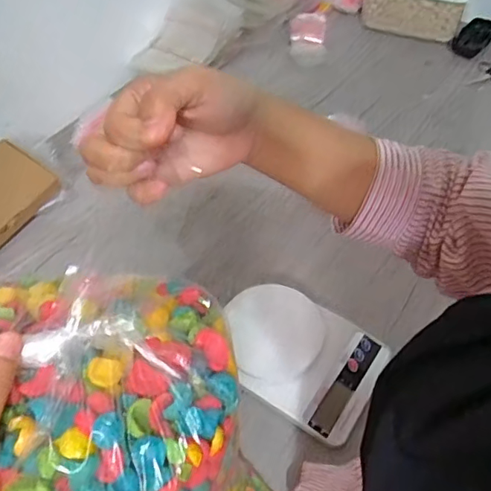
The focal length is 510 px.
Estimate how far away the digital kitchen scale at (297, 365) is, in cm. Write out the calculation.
Edge pixels: (224, 309), (370, 397)
Physical span: about 18.3 cm
Span in pixels = sqrt((370 - 224)^2 + (397 - 309)^2) = 170 px
Distance = focal length * physical span / span in pixels = 510 * 18.3 / 170 = 54.9 cm
